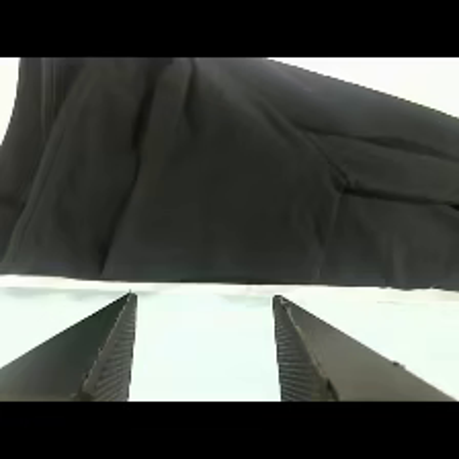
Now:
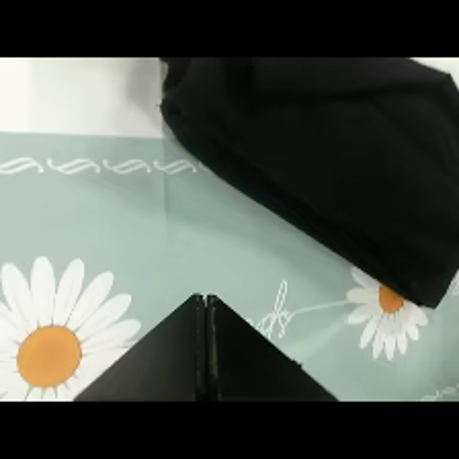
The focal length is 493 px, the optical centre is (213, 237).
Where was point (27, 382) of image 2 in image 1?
out of view
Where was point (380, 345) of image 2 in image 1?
out of view
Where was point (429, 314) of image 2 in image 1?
out of view
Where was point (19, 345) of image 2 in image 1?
out of view
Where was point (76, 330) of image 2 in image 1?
out of view
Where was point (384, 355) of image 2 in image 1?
out of view
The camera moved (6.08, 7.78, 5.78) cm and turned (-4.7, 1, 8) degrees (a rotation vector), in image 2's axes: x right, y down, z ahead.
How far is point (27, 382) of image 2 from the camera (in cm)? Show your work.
Match in image 1: out of view, so can't triangulate
Depth by eye ≈ 29.6 cm
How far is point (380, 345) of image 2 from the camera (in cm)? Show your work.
Match in image 1: out of view, so can't triangulate
Depth by eye ≈ 46.4 cm
